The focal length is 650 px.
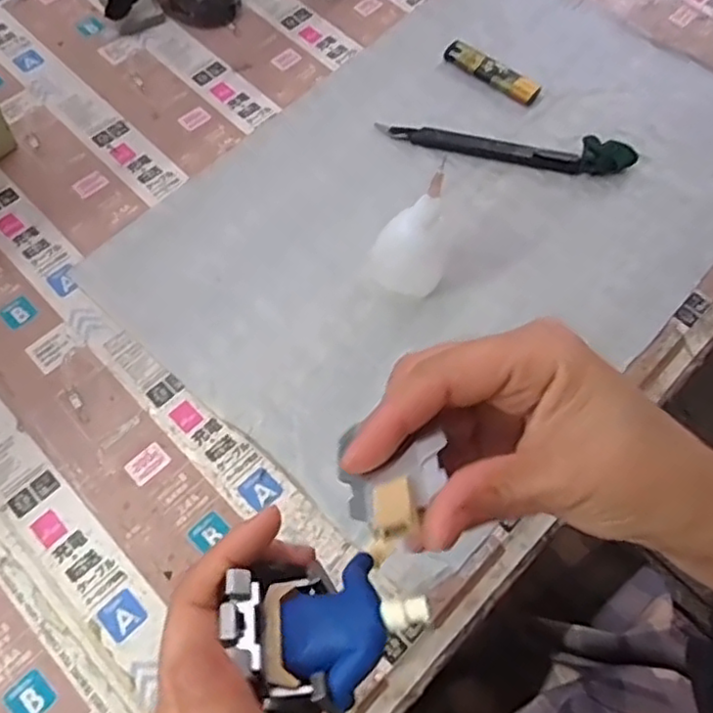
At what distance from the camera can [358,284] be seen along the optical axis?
435 millimetres

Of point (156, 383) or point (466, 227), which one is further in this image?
point (466, 227)

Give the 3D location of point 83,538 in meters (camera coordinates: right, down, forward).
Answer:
(-0.149, 0.099, 0.345)

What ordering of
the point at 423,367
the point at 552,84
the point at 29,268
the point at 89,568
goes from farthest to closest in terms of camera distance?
the point at 552,84, the point at 29,268, the point at 89,568, the point at 423,367

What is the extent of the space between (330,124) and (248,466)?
0.267 meters

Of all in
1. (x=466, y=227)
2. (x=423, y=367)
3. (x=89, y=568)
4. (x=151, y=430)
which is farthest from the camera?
(x=466, y=227)

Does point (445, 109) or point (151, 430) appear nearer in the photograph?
point (151, 430)

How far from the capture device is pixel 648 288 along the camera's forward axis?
46.1cm

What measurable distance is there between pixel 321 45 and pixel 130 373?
1.048 feet

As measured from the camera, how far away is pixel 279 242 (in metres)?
0.437

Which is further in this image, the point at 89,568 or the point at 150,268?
the point at 150,268

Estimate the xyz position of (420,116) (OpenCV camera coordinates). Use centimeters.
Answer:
(4.7, -18.1, 49.6)

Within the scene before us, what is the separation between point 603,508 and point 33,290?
359mm

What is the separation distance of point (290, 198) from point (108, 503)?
0.773 ft

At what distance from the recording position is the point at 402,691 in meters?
0.341

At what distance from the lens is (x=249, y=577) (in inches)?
8.07

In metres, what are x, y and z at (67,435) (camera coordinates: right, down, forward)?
(-0.168, 0.046, 0.368)

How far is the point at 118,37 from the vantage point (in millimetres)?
510

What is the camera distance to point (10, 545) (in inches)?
13.33

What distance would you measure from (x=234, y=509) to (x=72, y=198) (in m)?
0.247

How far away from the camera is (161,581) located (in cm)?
34.1

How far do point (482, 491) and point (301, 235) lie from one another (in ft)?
0.947

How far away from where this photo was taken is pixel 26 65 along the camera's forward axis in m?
0.489
